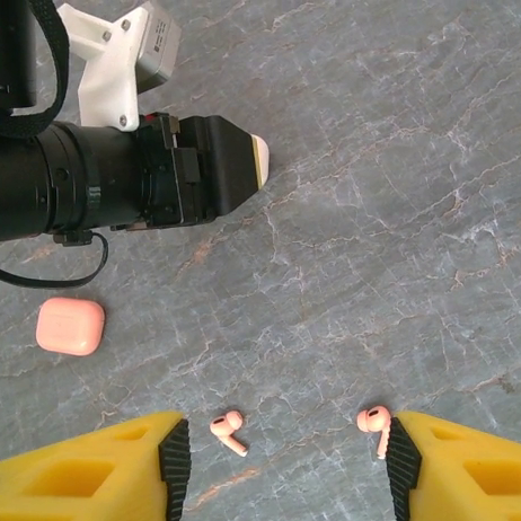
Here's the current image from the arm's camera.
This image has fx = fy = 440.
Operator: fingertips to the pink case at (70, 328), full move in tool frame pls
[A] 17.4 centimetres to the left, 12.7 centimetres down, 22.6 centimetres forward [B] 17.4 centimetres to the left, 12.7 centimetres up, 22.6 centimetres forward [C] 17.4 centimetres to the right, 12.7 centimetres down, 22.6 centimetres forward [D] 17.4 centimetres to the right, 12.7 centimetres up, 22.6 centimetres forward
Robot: [A]
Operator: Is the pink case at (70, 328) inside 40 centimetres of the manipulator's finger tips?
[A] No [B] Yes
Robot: [B]
